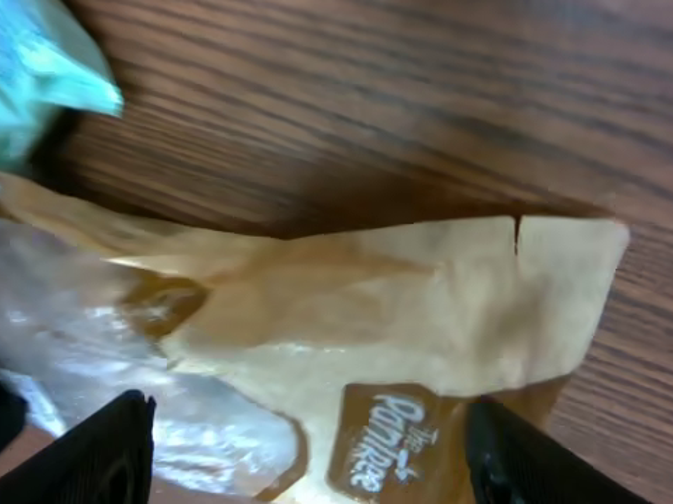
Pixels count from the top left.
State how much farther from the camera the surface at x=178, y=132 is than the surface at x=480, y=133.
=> roughly 0.020 metres
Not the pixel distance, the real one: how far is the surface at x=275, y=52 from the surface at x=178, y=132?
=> roughly 0.040 metres
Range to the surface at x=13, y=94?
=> roughly 0.124 metres
